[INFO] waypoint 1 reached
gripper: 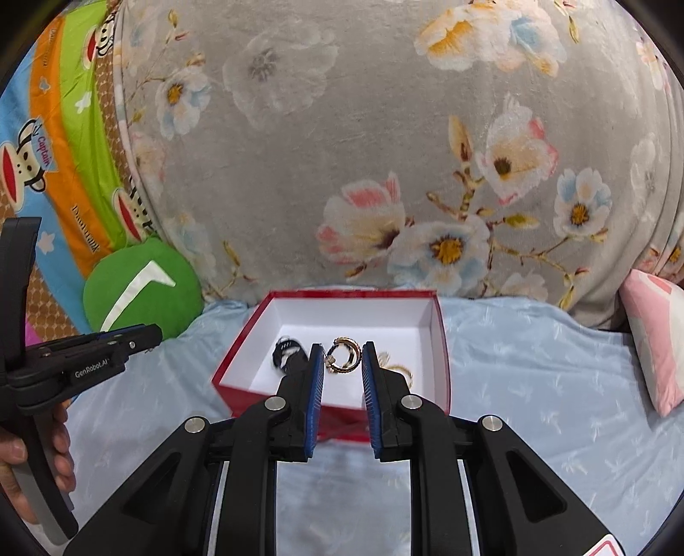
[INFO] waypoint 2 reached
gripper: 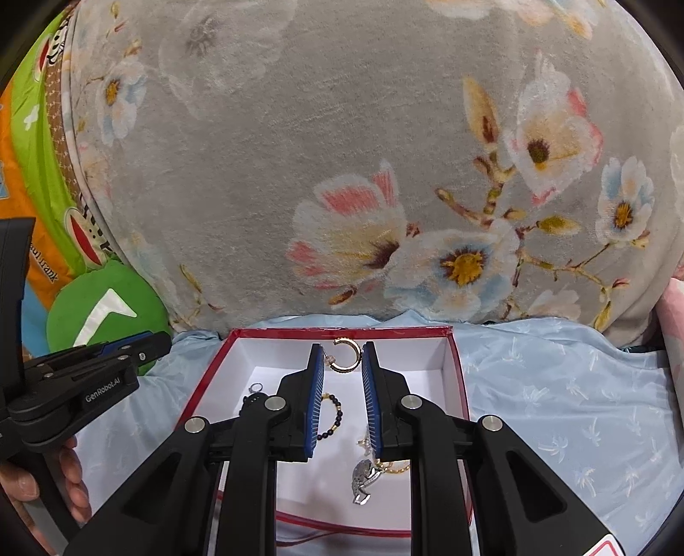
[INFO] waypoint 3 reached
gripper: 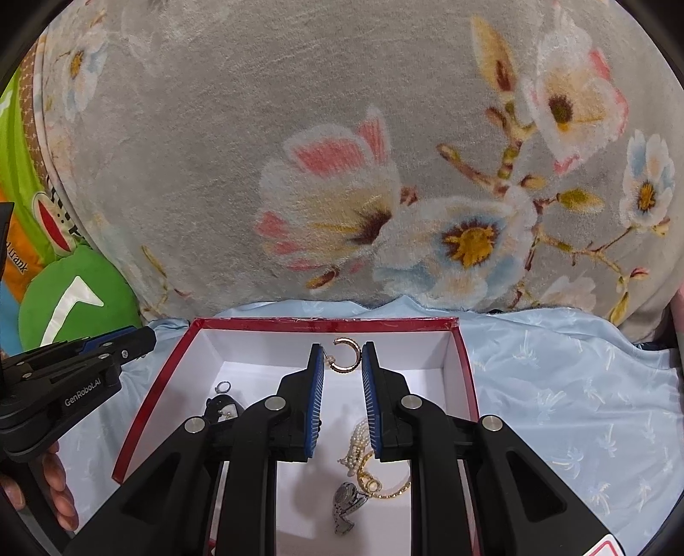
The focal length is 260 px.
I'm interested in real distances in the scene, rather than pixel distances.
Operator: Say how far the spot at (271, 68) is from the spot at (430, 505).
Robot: ~29.4 cm
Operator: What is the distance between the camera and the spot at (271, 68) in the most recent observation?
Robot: Depth: 17.4 cm.
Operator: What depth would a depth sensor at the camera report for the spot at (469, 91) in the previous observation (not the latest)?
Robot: It's roughly 20.8 cm from the lens.
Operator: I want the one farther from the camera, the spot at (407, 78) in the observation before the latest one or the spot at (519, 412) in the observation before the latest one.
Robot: The spot at (519, 412) in the observation before the latest one.
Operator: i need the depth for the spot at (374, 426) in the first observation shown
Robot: Roughly 7.3 cm.
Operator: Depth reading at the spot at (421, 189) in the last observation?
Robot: 25.3 cm, roughly.
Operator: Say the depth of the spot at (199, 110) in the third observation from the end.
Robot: It's 37.9 cm away.
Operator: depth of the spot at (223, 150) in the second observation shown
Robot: About 29.0 cm.
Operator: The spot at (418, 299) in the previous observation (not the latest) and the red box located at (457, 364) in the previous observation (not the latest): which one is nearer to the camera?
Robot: The red box located at (457, 364) in the previous observation (not the latest) is nearer.
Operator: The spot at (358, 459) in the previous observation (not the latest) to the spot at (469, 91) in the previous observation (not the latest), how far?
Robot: It's about 45.1 cm.
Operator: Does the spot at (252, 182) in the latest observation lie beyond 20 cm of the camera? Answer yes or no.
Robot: Yes
